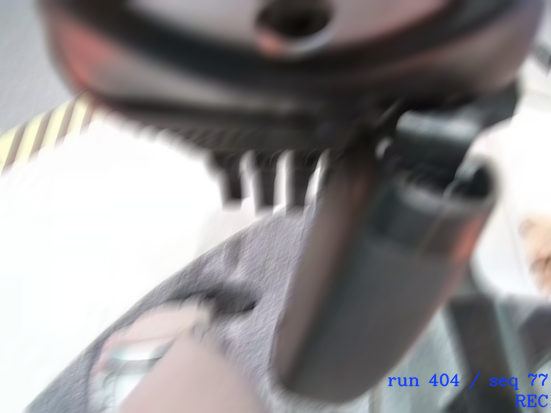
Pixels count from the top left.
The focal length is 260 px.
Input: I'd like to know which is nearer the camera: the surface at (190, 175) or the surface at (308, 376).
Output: surface at (308, 376)
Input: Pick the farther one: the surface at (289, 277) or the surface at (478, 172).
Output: surface at (289, 277)
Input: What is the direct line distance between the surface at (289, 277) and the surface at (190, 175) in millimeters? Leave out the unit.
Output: 357
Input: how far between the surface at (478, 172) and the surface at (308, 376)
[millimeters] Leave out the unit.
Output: 71
